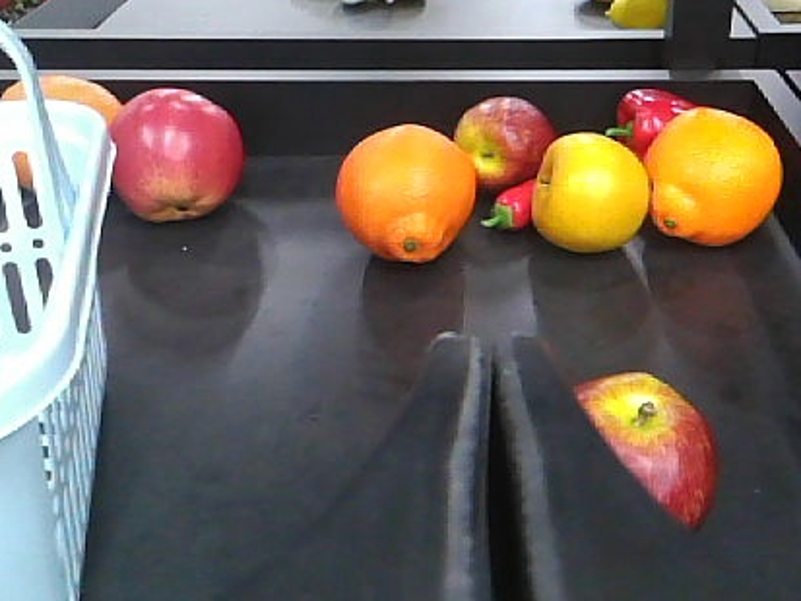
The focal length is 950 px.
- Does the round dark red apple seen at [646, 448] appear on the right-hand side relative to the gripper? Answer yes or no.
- Yes
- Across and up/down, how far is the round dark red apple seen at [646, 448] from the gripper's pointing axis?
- 6.4 cm to the right, 18.1 cm down.
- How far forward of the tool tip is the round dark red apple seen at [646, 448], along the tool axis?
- Roughly 22.6 cm.
